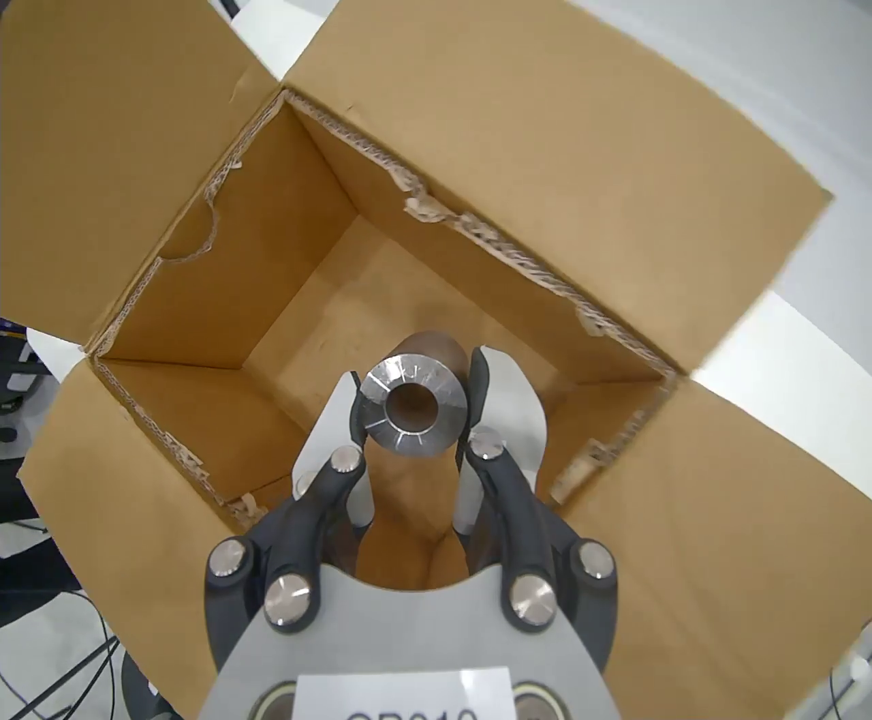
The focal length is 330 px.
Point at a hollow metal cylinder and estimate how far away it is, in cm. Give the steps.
Pixel: (413, 408)
Edge pixels: (361, 393), (466, 394)
Size in the image = √((466 − 361)² + (394 − 393)²) = 105 px
True size ≈ 3.7 cm
Depth = focal length × true size ÷ size in the image = 330 × 3.7 ÷ 105 = 11.6 cm
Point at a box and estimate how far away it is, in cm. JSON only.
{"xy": [507, 176], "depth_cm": 18.7}
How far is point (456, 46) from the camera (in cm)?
19.0
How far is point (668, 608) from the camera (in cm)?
15.9
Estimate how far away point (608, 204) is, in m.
0.176
